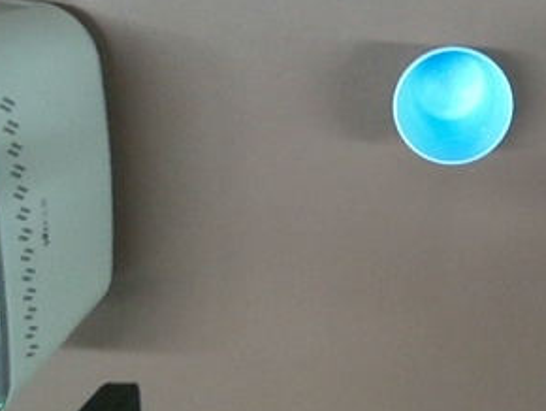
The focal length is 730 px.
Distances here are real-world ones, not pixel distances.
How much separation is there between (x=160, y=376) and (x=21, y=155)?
27.8 cm

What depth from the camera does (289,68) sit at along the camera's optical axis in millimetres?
553

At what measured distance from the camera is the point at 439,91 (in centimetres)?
52.8

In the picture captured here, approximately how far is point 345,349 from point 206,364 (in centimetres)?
12.1

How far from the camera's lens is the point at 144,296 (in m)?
0.643

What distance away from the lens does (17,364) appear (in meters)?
0.485

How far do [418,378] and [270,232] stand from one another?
17.8 cm

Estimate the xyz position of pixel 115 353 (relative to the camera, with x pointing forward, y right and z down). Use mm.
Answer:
(666, -131, 125)

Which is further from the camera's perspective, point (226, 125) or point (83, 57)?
point (226, 125)

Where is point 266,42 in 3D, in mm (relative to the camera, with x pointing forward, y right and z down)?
(550, -4, -122)

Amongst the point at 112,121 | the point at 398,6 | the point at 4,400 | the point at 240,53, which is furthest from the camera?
the point at 112,121

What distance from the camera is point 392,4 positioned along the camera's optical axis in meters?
0.521

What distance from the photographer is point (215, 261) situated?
2.031ft

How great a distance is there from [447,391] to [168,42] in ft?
1.199

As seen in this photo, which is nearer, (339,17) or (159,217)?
(339,17)

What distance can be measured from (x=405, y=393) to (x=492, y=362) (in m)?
0.079

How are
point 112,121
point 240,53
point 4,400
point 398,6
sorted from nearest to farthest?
point 4,400
point 398,6
point 240,53
point 112,121

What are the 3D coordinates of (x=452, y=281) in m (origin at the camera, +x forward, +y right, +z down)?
(0.585, 0.146, 0.062)

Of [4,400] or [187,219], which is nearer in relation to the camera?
[4,400]

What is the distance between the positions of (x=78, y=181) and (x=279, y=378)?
243mm

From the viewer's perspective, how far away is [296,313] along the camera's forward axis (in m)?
0.622

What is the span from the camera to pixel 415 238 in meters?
0.579

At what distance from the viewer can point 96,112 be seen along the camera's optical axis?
0.556 metres
